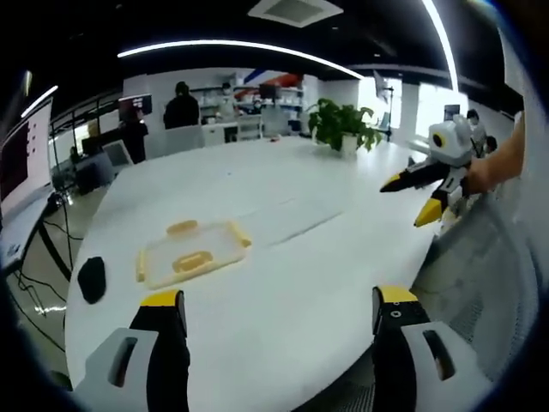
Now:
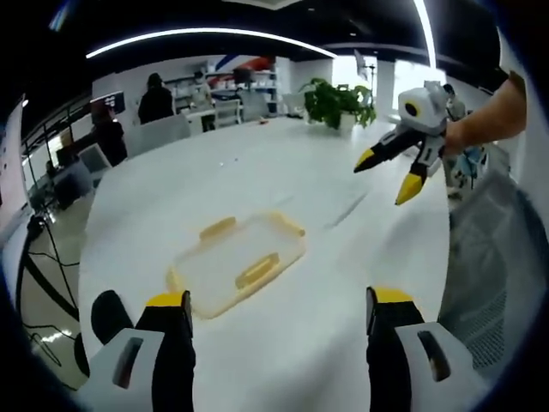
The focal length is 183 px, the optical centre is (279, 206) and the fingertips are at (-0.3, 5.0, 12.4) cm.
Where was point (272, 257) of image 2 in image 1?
[204, 254]
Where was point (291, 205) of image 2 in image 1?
[251, 219]
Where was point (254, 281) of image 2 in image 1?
[189, 270]
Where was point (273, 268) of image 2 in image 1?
[205, 263]
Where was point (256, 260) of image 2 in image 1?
[191, 253]
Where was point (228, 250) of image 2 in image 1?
[185, 245]
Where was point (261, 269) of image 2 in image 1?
[193, 260]
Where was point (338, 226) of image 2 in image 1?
[286, 242]
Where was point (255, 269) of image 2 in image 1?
[188, 259]
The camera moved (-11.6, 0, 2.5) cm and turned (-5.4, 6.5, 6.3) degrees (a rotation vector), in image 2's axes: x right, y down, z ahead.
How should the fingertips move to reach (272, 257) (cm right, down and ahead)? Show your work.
Same point in image 1: (204, 254)
Lens distortion: too large to triangulate
Estimated depth ≈ 20.2 cm
Right of the camera ≈ -0.8 cm
Down from the camera ≈ 5.8 cm
From the fingertips = (right, down, depth) - fingertips = (-0.8, 5.8, 20.2) - (-0.3, 5.0, 12.4) = (-0.5, 0.8, 7.8) cm
Would the fingertips close on that exact spot? no
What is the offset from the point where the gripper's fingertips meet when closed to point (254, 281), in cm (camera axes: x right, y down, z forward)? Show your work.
Same point in image 1: (189, 270)
Lens distortion: too large to triangulate
Estimated depth ≈ 19.2 cm
Right of the camera ≈ -2.8 cm
Down from the camera ≈ 8.5 cm
From the fingertips = (right, down, depth) - fingertips = (-2.8, 8.5, 19.2) - (-0.3, 5.0, 12.4) = (-2.5, 3.5, 6.8) cm
Would the fingertips close on that exact spot? no
